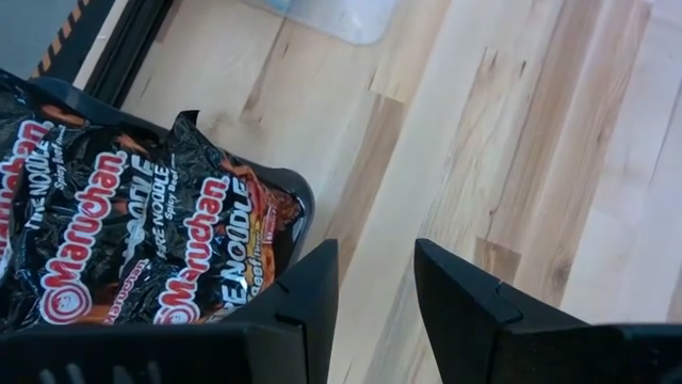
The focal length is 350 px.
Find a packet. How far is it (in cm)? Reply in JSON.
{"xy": [199, 270], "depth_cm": 20.6}
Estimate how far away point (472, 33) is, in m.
0.308
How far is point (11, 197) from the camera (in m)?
0.169
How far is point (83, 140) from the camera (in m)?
0.178
